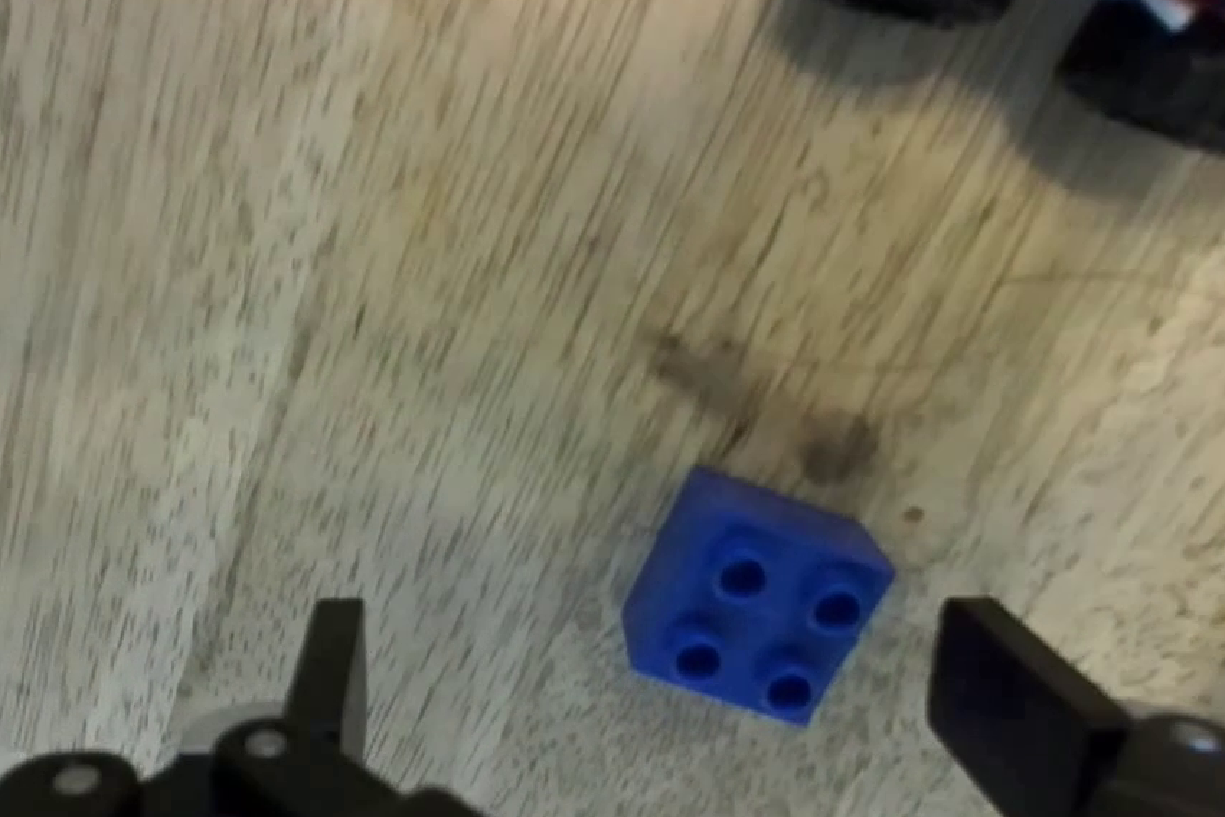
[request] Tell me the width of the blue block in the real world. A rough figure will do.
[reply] 0.04 metres
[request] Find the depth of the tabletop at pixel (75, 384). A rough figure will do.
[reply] 0.18 metres
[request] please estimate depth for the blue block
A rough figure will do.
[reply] 0.16 metres
